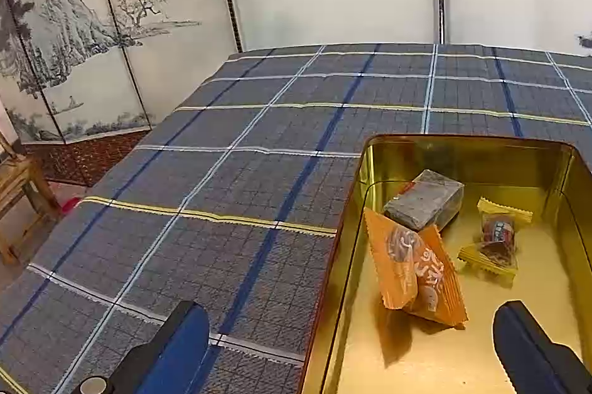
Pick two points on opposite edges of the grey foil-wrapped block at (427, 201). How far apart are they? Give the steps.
True span ≈ 4.2 cm
Endpoints: (405, 190), (454, 215)
Apparent span = √((454 - 405)² + (215 - 190)²) = 55 px
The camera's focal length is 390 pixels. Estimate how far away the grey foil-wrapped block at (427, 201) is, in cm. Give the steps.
Depth = focal length × true span / apparent span = 390 × 4.2 / 55 = 29.8 cm
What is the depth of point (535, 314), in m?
0.221
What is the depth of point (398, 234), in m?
0.234
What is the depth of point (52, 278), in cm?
27.9
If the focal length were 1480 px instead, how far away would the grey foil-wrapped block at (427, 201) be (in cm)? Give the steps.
Depth = focal length × true span / apparent span = 1480 × 4.2 / 55 = 113.0 cm
